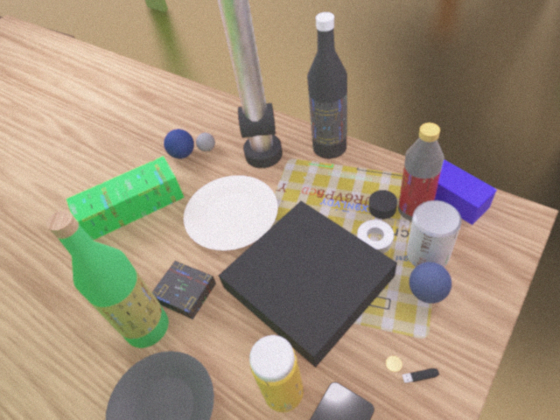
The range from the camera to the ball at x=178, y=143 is ninety-seven centimetres.
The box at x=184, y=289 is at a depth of seventy-eight centimetres.
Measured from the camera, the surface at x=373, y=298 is seventy-four centimetres away.
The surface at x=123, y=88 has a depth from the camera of one hundred twenty-two centimetres.
